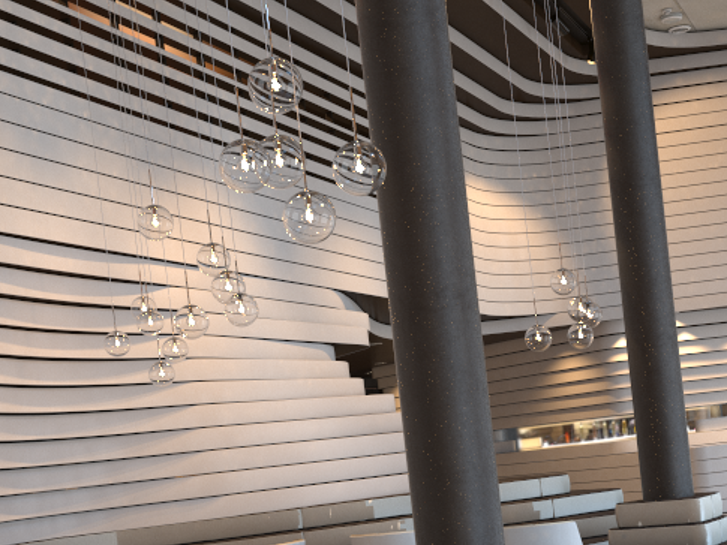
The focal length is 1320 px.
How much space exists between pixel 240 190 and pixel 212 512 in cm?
631

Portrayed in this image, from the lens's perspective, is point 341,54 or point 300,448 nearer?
point 300,448

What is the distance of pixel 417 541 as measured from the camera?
213 inches

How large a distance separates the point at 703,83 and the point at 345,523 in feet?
30.7

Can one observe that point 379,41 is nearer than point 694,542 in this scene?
Yes

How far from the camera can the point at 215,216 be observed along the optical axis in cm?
1095

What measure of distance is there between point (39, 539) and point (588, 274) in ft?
31.7

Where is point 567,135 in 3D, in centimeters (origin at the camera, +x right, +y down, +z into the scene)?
(269, -178, 1772)

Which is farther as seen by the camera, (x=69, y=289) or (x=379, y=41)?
(x=69, y=289)

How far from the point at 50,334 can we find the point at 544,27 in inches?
330

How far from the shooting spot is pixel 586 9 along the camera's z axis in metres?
15.2

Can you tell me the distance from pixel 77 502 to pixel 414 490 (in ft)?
16.6

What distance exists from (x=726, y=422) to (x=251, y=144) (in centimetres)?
1499

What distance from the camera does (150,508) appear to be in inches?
397

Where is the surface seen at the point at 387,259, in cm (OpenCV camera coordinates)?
(10, -5, 556)

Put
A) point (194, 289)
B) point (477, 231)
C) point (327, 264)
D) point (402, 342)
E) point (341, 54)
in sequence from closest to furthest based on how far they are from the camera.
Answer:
point (402, 342) < point (194, 289) < point (327, 264) < point (341, 54) < point (477, 231)

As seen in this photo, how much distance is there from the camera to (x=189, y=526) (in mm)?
10141

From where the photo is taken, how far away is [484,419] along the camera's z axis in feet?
17.8

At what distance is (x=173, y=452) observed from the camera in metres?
10.1

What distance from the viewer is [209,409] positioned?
1036cm

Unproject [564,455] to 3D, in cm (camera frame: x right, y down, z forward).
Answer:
(289, 262, 1879)

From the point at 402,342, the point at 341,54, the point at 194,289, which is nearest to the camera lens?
the point at 402,342

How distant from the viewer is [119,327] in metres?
9.79
